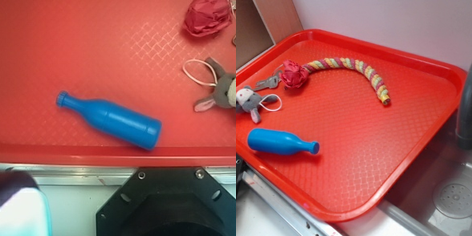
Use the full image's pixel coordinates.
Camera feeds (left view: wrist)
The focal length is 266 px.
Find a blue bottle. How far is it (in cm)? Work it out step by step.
Pixel: (112, 120)
Opposite edges: (57, 98), (158, 137)
Apparent size = sqrt((158 - 57)**2 + (137 - 98)**2) = 108 px
Actual size ~ 11.2 cm
Distance from the camera = focal length * actual size / apparent size = 266 * 11.2 / 108 = 27.6 cm
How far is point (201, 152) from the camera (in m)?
0.280
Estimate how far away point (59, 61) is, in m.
0.295
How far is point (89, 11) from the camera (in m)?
0.303
